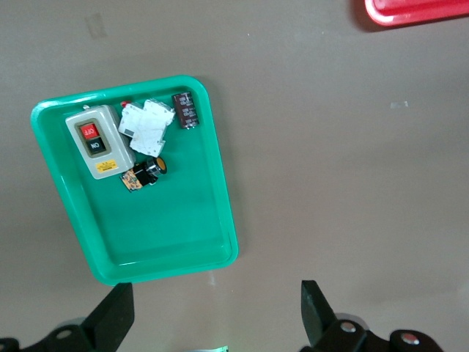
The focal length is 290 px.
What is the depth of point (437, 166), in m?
0.501
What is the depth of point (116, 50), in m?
0.408
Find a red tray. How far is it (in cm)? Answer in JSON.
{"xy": [386, 12], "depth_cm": 40.0}
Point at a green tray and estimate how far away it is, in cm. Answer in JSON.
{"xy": [166, 229], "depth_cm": 51.0}
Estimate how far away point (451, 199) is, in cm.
52.6
